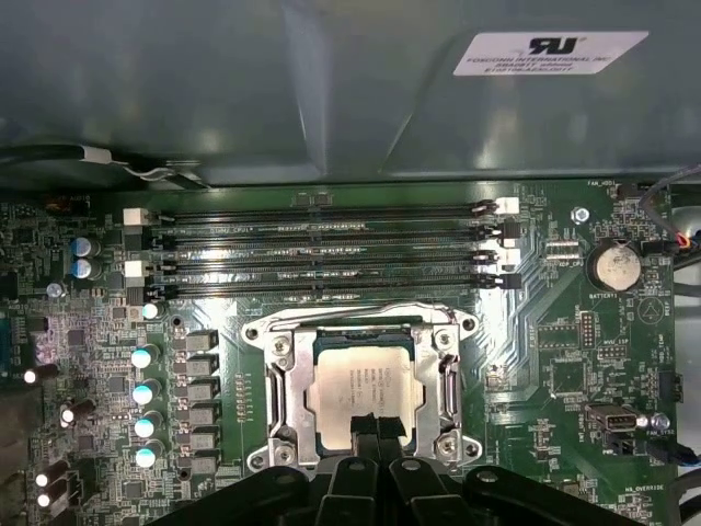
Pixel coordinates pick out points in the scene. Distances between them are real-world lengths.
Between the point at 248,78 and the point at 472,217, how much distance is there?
124 millimetres

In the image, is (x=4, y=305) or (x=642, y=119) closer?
(x=642, y=119)

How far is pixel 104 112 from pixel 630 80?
125mm

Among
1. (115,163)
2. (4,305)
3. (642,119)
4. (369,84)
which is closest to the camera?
(369,84)

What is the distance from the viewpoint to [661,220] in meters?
0.180

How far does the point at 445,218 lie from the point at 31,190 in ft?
0.558

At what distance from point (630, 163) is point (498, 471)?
0.141 meters

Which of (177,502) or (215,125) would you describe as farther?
(177,502)

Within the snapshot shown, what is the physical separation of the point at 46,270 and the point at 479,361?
194 mm

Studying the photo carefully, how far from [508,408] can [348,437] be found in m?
0.074

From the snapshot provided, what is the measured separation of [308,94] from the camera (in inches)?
3.93

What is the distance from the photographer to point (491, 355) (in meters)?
0.194

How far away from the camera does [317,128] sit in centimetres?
12.4

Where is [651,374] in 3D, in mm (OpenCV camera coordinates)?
(139, 49, 198)

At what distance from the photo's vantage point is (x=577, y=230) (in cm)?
19.6

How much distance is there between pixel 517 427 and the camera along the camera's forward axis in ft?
0.641

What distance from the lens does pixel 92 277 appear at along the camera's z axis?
184mm

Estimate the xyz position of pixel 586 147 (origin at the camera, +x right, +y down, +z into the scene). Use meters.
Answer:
(0.082, -0.042, 0.150)

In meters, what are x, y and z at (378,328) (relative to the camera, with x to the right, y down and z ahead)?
(0.012, 0.026, 0.186)

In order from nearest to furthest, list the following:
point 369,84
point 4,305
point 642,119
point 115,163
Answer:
point 369,84 < point 642,119 < point 115,163 < point 4,305

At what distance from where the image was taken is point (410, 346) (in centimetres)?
18.7

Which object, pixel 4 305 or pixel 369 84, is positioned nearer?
pixel 369 84

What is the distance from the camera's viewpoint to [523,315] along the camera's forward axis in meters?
0.195
